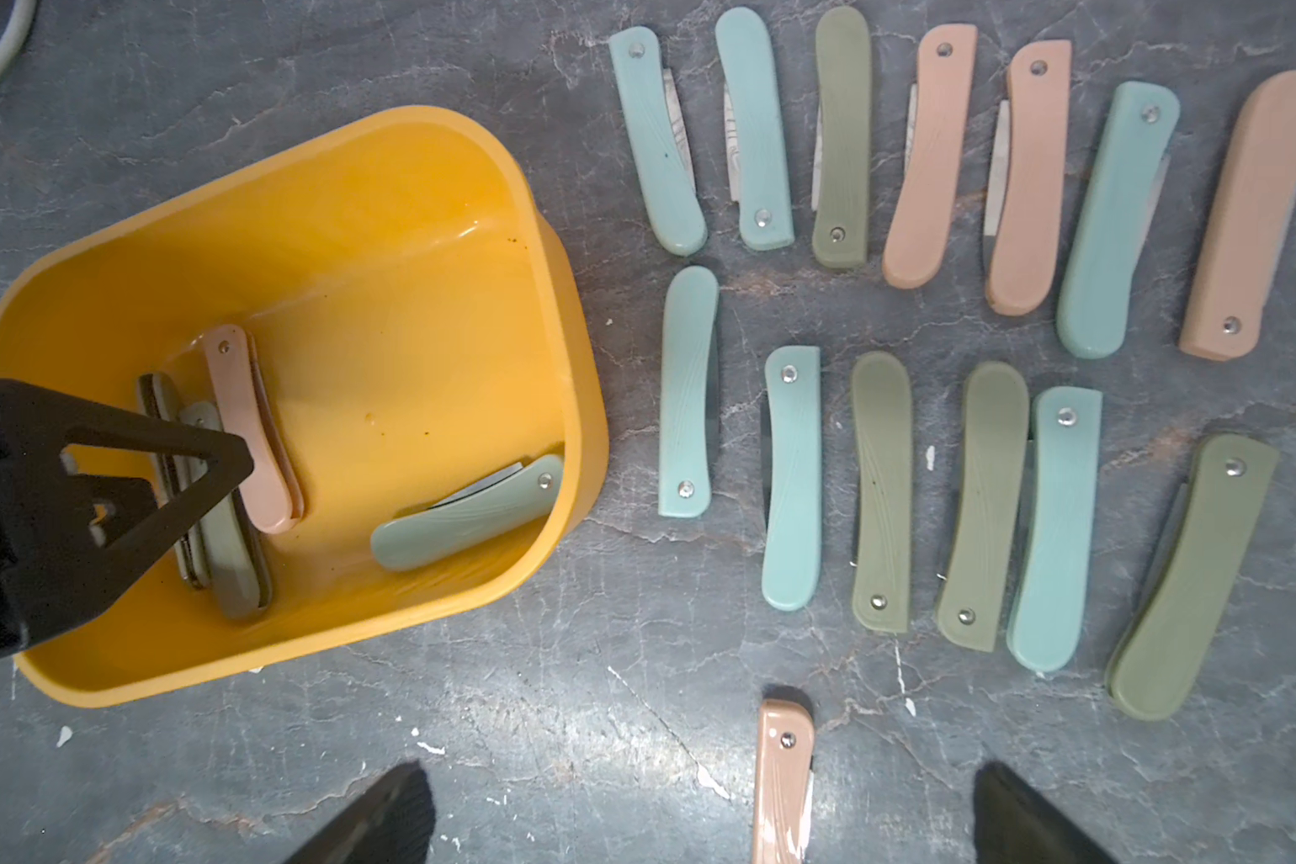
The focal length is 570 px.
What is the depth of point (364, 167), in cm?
21.9
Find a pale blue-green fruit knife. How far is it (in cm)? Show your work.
Pixel: (1132, 161)
Edges: (1081, 357), (1150, 84)
Span in the image = sqrt((1150 - 1081)**2 + (357 - 84)**2) = 282 px
Real span ~ 10.1 cm
Distance from the camera = focal length * real span / span in the image = 570 * 10.1 / 282 = 20.4 cm
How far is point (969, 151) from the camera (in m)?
0.23
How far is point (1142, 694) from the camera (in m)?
0.21
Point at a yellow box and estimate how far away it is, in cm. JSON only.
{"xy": [379, 251], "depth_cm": 26.9}
